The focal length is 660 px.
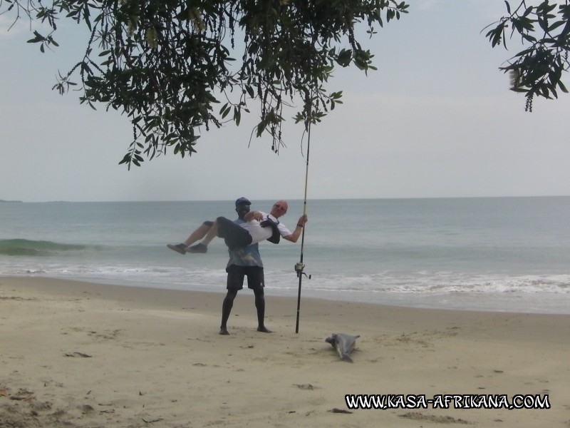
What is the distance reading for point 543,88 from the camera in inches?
126

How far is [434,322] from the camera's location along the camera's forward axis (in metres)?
10.1

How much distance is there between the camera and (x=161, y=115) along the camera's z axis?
11.9 ft

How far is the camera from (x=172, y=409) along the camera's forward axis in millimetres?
4551

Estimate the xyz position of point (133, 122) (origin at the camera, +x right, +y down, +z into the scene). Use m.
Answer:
(-0.82, -0.49, 3.56)

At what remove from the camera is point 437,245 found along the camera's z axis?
97.2 feet

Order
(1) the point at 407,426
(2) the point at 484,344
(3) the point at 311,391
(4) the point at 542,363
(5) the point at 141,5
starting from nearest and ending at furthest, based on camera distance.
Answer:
1. (5) the point at 141,5
2. (1) the point at 407,426
3. (3) the point at 311,391
4. (4) the point at 542,363
5. (2) the point at 484,344

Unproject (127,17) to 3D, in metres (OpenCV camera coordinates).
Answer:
(-0.77, -0.95, 3.22)

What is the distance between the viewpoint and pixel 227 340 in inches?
289

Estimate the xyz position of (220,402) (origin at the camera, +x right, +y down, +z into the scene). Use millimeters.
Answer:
(-460, 1344, 4723)

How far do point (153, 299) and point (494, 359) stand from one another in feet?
26.1

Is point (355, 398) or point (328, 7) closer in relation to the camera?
point (328, 7)

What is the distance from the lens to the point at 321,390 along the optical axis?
5090 mm

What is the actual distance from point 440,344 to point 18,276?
44.4 ft

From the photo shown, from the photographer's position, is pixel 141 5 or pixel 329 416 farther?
pixel 329 416

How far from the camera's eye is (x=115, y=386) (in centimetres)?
510

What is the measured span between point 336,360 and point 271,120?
3.17m

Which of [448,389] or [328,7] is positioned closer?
[328,7]

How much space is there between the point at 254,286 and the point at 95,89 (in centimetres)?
417

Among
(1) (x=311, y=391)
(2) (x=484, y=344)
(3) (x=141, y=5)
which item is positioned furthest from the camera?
(2) (x=484, y=344)

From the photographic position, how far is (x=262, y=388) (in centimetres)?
515

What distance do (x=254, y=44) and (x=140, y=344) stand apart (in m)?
4.03

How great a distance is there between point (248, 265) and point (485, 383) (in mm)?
2917
